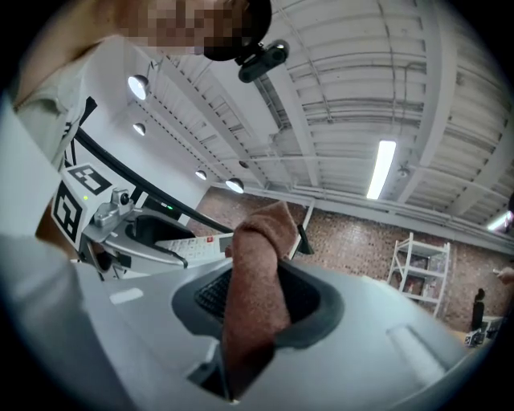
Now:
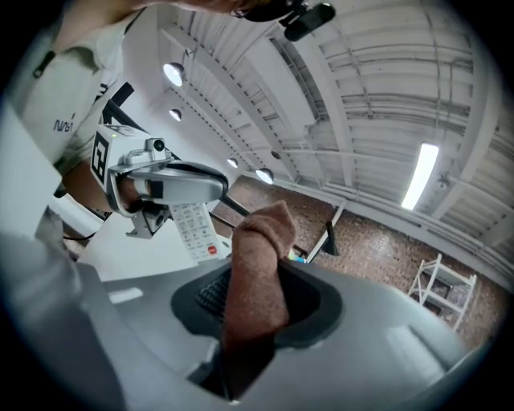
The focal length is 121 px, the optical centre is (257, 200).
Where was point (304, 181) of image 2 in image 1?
[274, 187]
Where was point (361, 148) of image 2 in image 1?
[323, 150]
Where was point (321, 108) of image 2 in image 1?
[283, 117]
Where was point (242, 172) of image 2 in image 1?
[212, 184]
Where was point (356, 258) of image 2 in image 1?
[333, 250]
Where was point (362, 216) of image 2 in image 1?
[332, 211]
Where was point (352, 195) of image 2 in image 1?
[320, 194]
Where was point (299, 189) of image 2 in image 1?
[269, 195]
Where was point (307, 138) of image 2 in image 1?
[272, 146]
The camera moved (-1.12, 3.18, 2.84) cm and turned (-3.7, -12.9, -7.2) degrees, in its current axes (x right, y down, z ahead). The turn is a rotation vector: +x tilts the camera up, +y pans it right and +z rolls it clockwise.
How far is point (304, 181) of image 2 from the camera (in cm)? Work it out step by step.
In image 1: (274, 187)
Lens distortion: small
Without the rotation = (274, 187) rotated by (3.7, 12.9, 7.2) degrees = (306, 182)
Disparity in x = 306 - 304 = 2 px, too small to triangulate
Depth by eye ≈ 395.6 cm
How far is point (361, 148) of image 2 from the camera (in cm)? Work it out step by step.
In image 1: (323, 150)
Lens distortion: too large to triangulate
Depth by eye ≈ 167.8 cm
